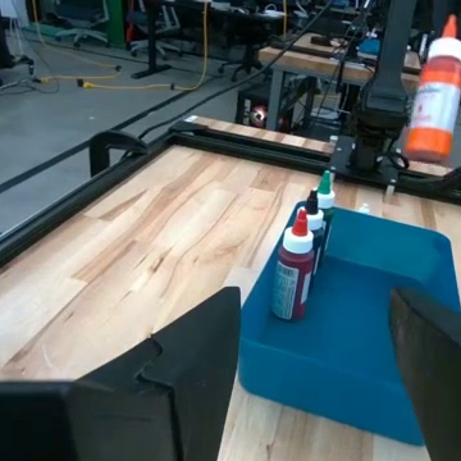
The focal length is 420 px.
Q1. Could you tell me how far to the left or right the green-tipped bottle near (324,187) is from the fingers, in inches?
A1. Roughly 1.5 in to the right.

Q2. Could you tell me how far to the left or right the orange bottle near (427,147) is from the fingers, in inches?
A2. Roughly 4.2 in to the right.

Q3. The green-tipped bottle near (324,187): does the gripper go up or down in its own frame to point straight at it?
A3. You'd move down.

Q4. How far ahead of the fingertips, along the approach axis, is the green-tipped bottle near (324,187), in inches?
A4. 14.2 in along the approach axis.

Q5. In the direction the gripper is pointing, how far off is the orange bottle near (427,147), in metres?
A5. 0.239 m from the fingertips.

